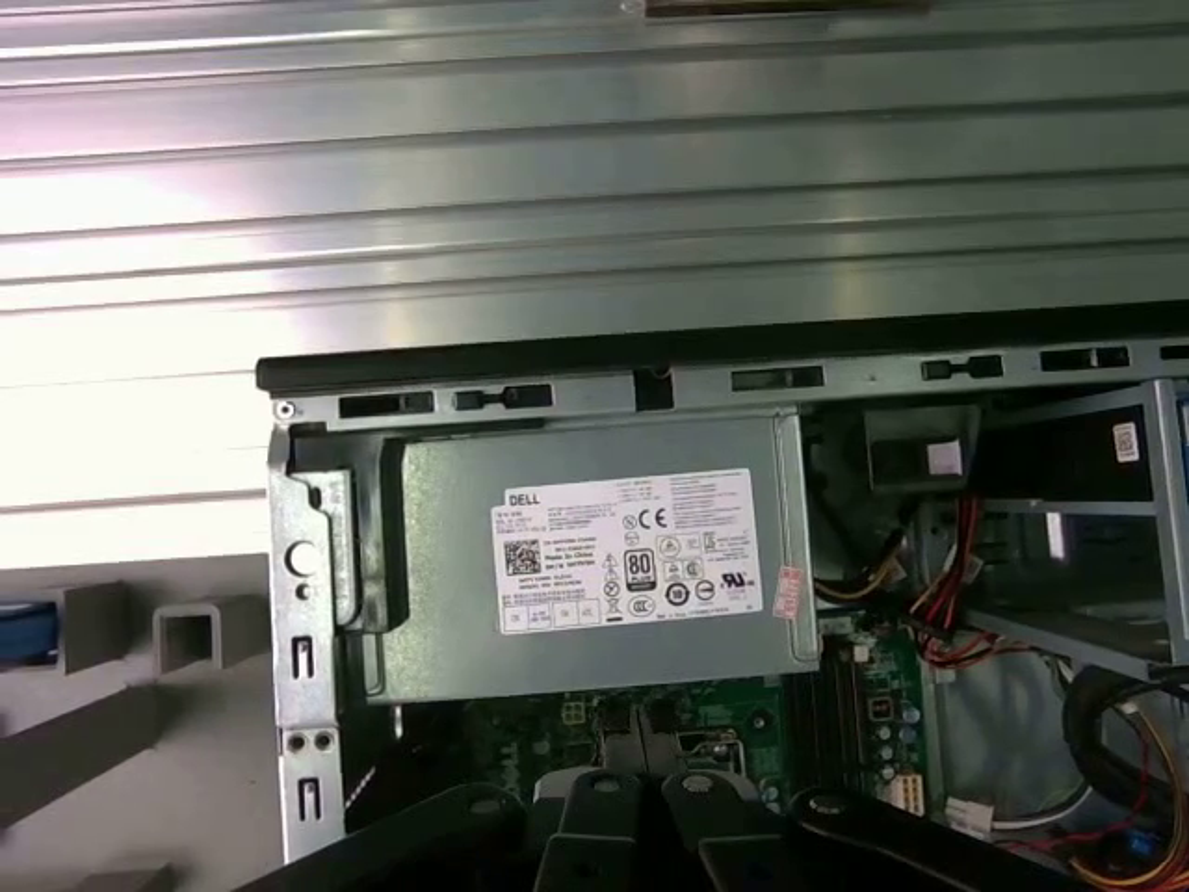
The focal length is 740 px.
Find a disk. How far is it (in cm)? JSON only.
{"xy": [23, 634], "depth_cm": 30.6}
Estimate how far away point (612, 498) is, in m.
0.217
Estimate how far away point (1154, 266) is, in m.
0.387
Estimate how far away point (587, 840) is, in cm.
9.6
